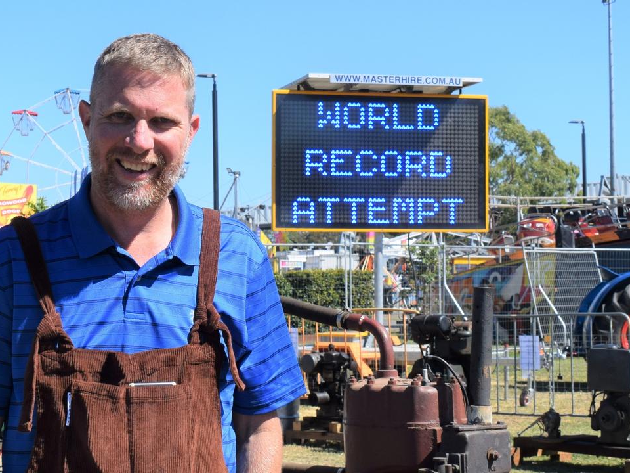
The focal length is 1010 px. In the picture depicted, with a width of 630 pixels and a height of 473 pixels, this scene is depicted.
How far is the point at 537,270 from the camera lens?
16.5m

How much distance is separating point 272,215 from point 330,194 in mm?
687

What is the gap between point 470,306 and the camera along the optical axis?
16469 mm

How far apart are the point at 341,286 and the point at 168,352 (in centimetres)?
1606

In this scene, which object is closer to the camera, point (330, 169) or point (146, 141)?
point (146, 141)

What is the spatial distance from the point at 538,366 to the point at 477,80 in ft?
11.0

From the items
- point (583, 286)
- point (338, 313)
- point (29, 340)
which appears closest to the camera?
point (29, 340)

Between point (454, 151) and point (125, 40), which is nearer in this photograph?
point (125, 40)

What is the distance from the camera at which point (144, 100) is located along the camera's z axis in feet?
6.54

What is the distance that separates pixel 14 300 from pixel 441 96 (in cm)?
953

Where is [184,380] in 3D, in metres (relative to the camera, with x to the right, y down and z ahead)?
(-0.25, 0.28, 1.95)

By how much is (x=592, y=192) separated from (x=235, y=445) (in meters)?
47.8

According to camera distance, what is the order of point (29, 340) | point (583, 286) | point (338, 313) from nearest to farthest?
point (29, 340) → point (338, 313) → point (583, 286)

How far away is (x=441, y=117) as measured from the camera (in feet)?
36.5

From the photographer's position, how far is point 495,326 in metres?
14.1

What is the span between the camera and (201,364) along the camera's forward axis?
1989mm

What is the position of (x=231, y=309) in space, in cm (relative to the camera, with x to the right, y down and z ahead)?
(-17, 15, 209)

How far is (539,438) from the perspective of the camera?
805 centimetres

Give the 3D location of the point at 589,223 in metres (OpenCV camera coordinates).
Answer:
(5.58, -0.27, 20.76)

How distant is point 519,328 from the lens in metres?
15.9

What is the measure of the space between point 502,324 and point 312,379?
19.3 ft

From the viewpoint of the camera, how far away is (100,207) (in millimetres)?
2090

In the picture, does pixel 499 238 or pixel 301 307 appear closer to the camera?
pixel 301 307
